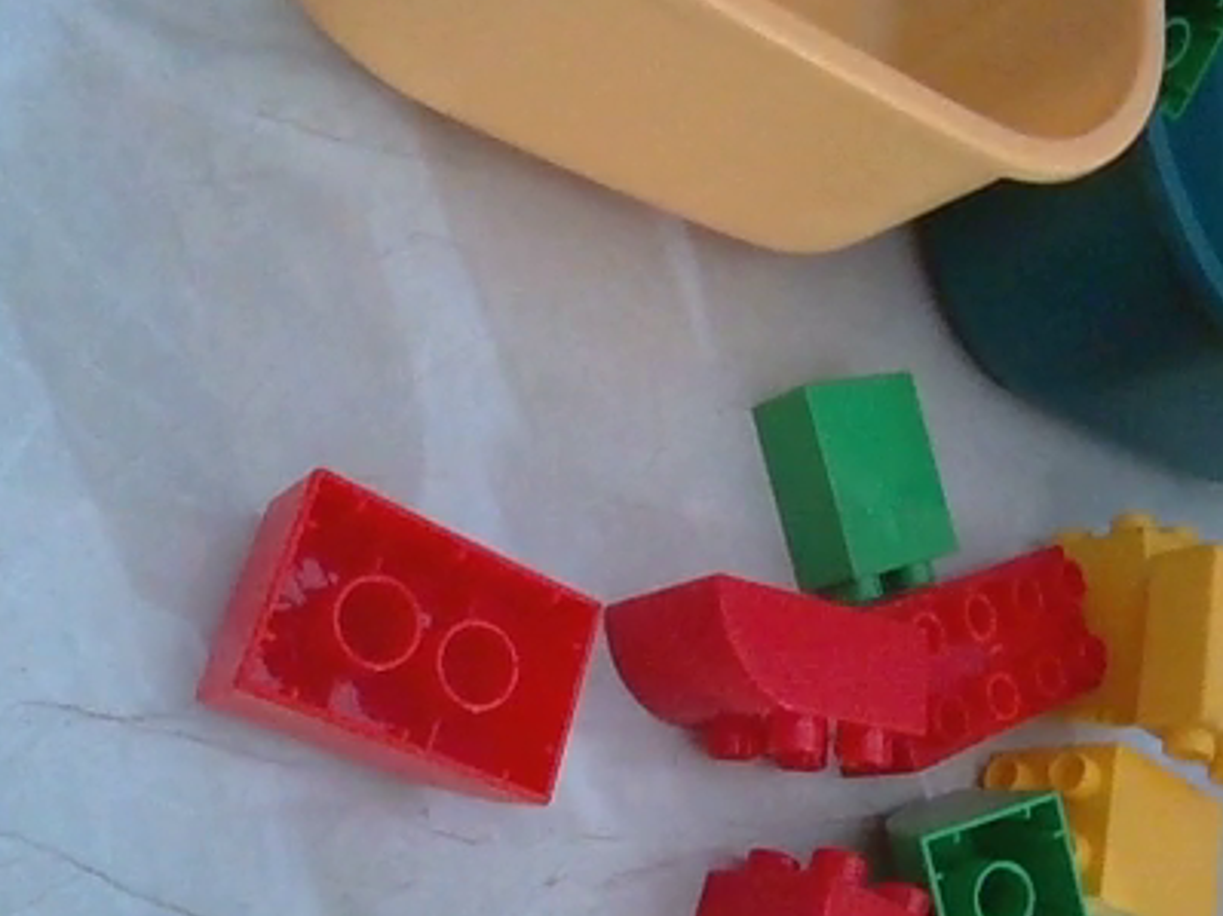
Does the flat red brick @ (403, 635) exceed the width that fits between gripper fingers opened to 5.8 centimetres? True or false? False
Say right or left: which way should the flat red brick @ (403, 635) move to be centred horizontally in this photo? Right
